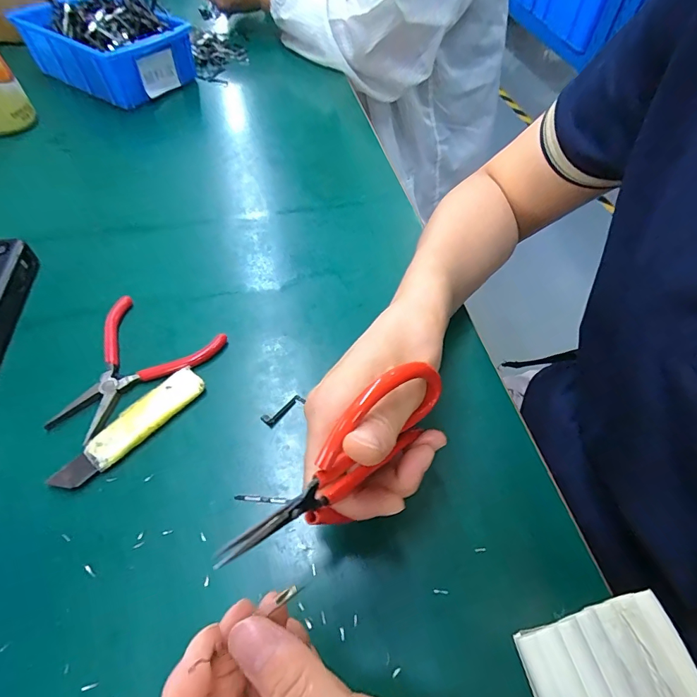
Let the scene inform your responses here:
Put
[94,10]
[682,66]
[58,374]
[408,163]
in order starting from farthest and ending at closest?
[408,163] > [94,10] > [58,374] > [682,66]

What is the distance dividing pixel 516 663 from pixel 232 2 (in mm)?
949

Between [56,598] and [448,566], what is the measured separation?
21.5 cm

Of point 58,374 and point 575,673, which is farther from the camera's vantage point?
point 58,374

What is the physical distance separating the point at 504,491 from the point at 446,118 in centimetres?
73.8

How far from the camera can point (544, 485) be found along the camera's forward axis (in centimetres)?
26.3

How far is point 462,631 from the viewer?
21.8 cm

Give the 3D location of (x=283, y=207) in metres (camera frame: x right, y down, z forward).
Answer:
(-0.067, -0.144, 0.434)

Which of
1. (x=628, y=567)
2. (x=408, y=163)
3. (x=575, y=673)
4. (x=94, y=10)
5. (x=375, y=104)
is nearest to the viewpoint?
(x=575, y=673)

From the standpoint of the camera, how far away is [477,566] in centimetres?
23.7

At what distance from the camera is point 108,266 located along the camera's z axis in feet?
1.234

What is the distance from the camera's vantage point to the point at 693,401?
20.9 cm

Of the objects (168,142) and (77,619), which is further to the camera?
(168,142)

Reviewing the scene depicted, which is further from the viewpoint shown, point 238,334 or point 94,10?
point 94,10

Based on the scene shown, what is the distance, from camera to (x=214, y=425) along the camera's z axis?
0.290 m

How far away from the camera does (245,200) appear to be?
1.462ft

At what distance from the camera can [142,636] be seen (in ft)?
0.709

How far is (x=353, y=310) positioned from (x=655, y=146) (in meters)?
0.223

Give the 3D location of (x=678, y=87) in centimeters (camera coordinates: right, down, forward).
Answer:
(17.5, -13.8, 22.1)

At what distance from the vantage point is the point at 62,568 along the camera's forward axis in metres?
0.233

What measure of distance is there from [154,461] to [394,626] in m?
0.177

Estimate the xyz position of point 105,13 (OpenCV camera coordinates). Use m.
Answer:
(-0.309, -0.425, 0.553)

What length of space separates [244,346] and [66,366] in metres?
0.128
